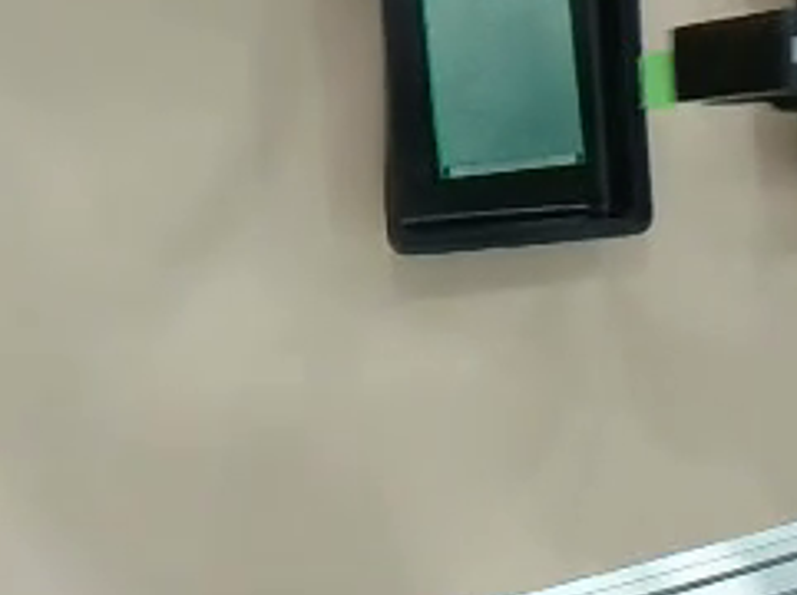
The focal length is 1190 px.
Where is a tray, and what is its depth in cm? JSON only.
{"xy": [398, 71], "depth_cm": 57.8}
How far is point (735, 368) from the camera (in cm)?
67.1
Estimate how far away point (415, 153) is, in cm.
58.5
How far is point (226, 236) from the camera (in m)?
0.551
